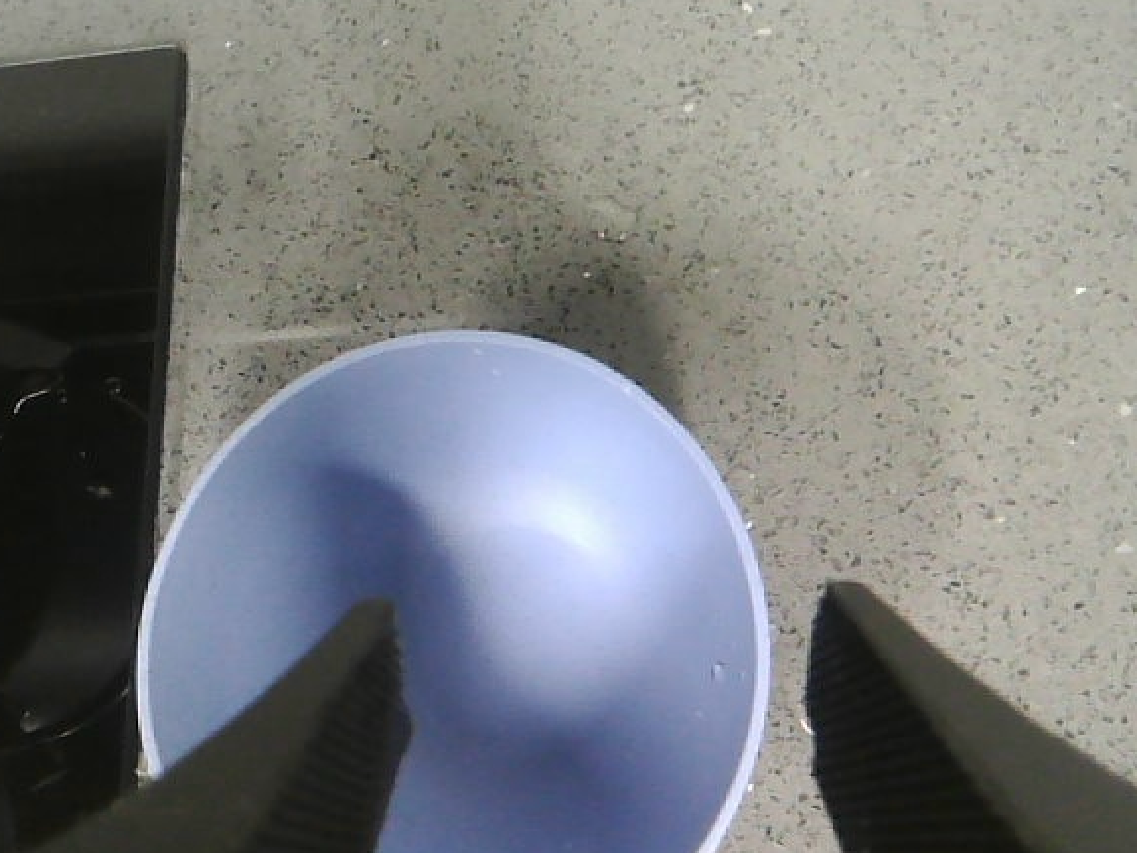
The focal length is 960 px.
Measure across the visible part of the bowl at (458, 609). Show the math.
Actual size ≈ 15.0 cm
Edges: (145, 612), (766, 612)
Size in the image = 766 - 145 = 621 px
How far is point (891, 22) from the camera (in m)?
0.327
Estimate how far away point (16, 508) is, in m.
0.321
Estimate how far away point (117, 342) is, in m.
0.331
